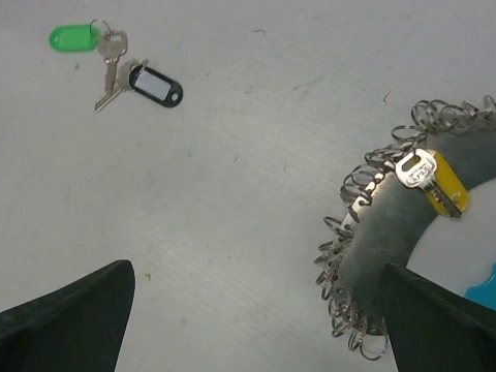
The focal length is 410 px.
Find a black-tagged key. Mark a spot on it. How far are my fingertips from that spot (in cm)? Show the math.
Where the fingertips would meet: pixel (256, 273), depth ≈ 14.9 cm
Black-tagged key: pixel (148, 83), depth ≈ 32.5 cm
Ahead = object depth − fingertip depth = 32.5 − 14.9 = 17.6 cm
Right of the fingertips ≈ -9.0 cm
Down from the fingertips ≈ -13.0 cm
Distance = √(ahead² + right² + down²) = √(17.6² + (-9.0)² + (-13.0)²) = 23.7 cm
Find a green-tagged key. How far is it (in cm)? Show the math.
Location: (67, 37)
Edge pixels: (74, 25), (75, 51)
Size in the image = √((75 − 74)² + (51 − 25)²) = 26 px
True size ≈ 2.3 cm
Depth = focal length × true size ÷ size in the image = 410 × 2.3 ÷ 26 = 36.3 cm
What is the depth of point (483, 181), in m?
0.266
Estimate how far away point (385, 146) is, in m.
0.284
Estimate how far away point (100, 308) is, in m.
0.120
